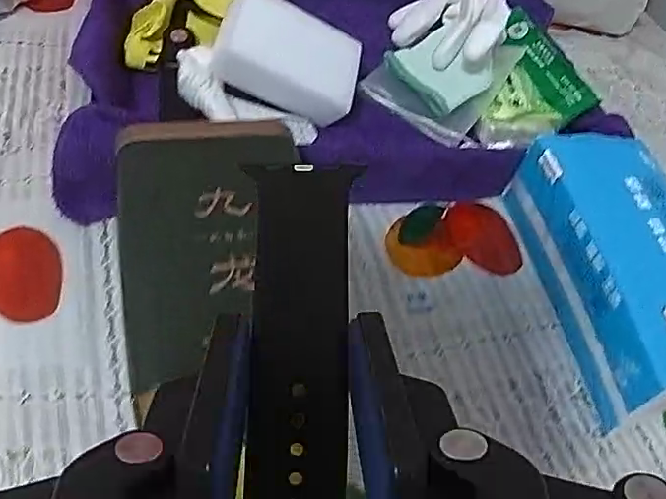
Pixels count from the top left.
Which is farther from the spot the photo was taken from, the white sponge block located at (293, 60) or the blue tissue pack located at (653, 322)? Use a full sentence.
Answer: Looking at the white sponge block located at (293, 60) and the blue tissue pack located at (653, 322), the one further back is the white sponge block.
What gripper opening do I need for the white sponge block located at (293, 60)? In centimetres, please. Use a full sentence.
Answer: The white sponge block located at (293, 60) is approximately 5.7 cm in width.
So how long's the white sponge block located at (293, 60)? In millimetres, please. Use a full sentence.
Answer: Physically, the white sponge block located at (293, 60) is about 84 mm in length.
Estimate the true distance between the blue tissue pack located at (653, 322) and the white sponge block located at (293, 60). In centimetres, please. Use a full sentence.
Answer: Between the blue tissue pack located at (653, 322) and the white sponge block located at (293, 60), the distance is 23.0 cm.
